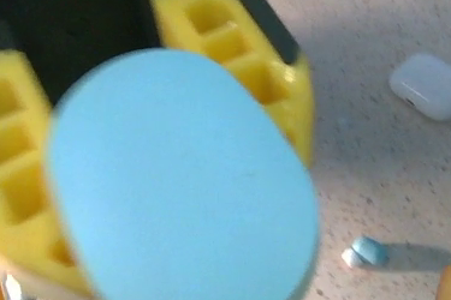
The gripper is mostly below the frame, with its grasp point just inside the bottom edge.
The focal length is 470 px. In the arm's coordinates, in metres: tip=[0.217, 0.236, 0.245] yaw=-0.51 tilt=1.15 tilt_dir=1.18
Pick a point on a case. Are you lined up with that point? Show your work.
Case: pixel (185, 196)
Spot straight below the gripper: (218, 290)
Offset right in the picture ≈ 0.001 m
Offset up in the picture ≈ 0.007 m
Picture right, in the arm's axes = (cos(yaw), sin(yaw)) = (cos(-0.51), sin(-0.51)) = (0.873, -0.488)
Picture up, in the arm's axes = (-sin(yaw), cos(yaw)) = (0.488, 0.873)
Move = offset right × picture right + offset up × picture up = 0.001 × (0.873, -0.488) + 0.007 × (0.488, 0.873) = (0.004, 0.006) m
New position = tip + move = (0.217, 0.236) + (0.004, 0.006) = (0.221, 0.242) m
Length of the move = √(0.004² + 0.006²) = 0.007 m
Lined up (within 0.02 m)? 0.007 < 0.02, so yes
